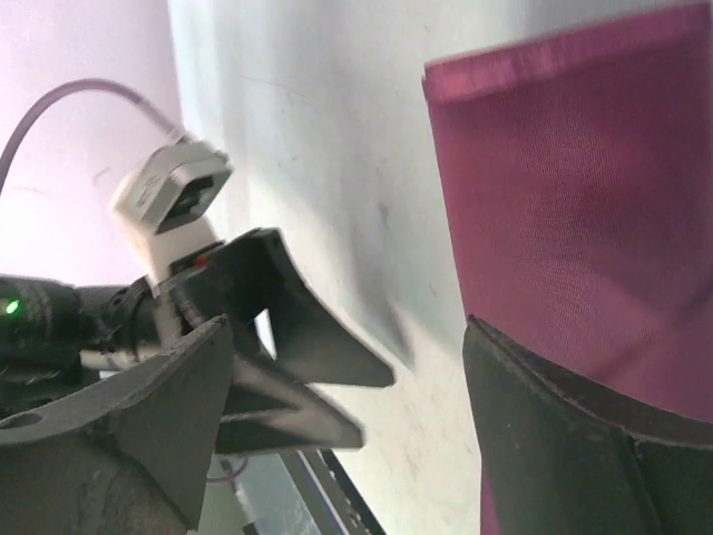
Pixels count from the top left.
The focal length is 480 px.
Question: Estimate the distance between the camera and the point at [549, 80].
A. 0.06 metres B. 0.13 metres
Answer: B

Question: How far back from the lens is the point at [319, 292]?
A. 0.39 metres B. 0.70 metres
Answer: A

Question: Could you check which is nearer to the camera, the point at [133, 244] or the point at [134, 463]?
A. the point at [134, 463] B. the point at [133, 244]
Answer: A

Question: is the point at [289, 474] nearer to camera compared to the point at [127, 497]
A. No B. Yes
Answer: A

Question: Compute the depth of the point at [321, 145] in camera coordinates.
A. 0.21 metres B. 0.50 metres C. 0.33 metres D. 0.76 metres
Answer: C

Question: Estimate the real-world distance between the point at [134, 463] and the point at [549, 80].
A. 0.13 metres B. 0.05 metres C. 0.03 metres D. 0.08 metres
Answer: A

